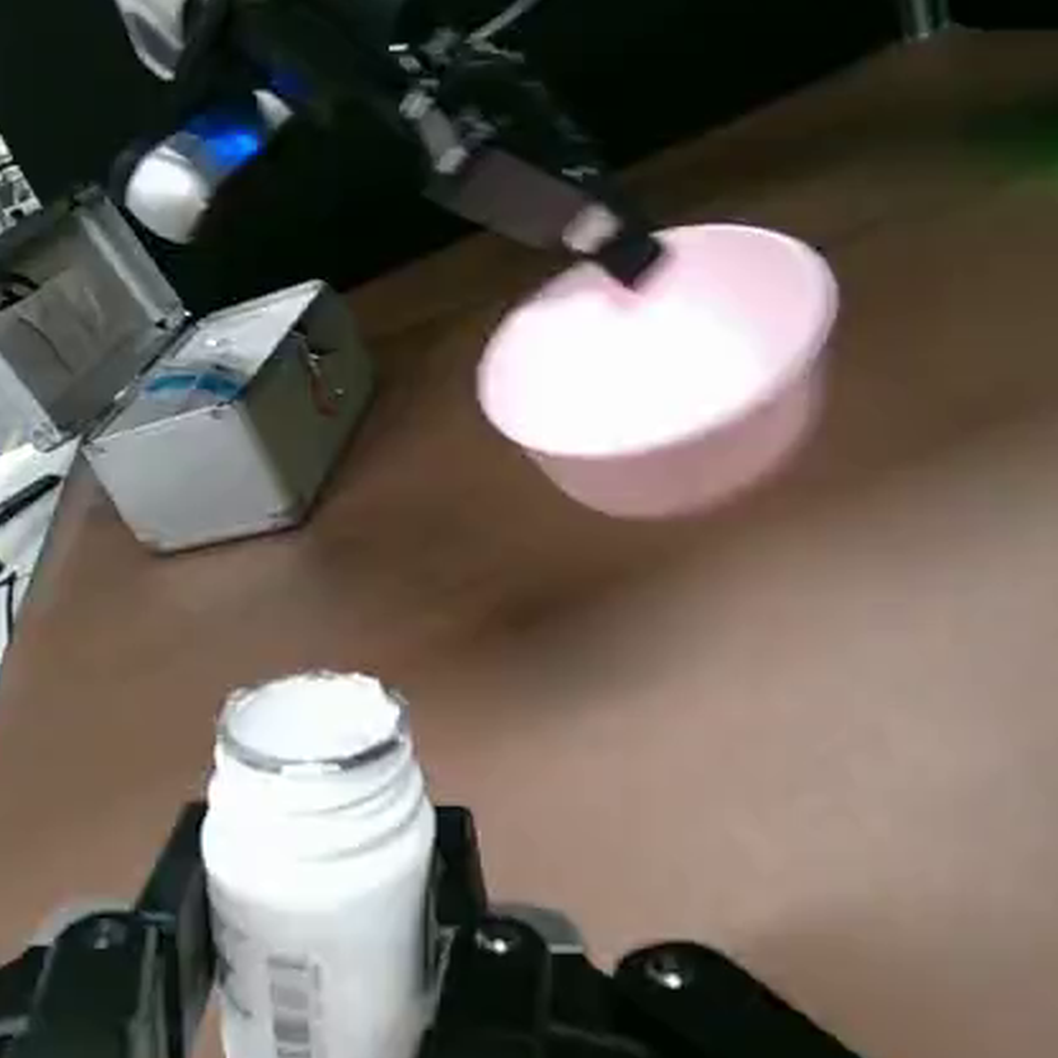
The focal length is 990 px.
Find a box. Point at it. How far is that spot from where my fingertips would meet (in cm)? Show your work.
Where the fingertips would meet: pixel (331, 855), depth ≈ 15.6 cm
Box: pixel (230, 433), depth ≈ 75.6 cm
Ahead = object depth − fingertip depth = 75.6 − 15.6 = 60.0 cm
Right of the fingertips ≈ -10.9 cm
Down from the fingertips ≈ -12.8 cm
Straight-line distance = √(ahead² + right² + down²) = √(60.0² + (-10.9)² + (-12.8)²) = 62.3 cm
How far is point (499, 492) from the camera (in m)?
0.72
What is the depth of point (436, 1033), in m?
0.08
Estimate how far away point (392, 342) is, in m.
1.07
